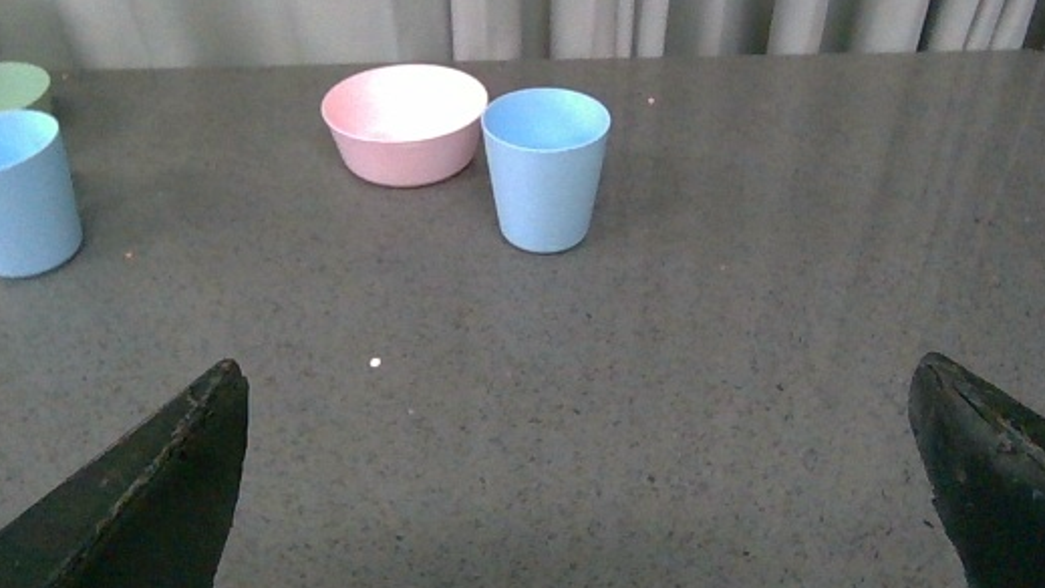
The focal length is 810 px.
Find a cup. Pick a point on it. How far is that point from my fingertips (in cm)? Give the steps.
Where the fingertips would meet: at (573, 379), depth ≈ 10.0 cm
Cup: at (552, 198), depth ≈ 47.0 cm
Forward = object depth - fingertip depth = 47.0 - 10.0 = 37.0 cm
Right of the fingertips ≈ 1.7 cm
Down from the fingertips ≈ -2.3 cm
Distance = sqrt(forward^2 + right^2 + down^2) = sqrt(37.0^2 + 1.7^2 + (-2.3)^2) = 37.1 cm
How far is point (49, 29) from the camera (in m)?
0.744
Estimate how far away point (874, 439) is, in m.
0.375
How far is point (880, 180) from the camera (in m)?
0.565
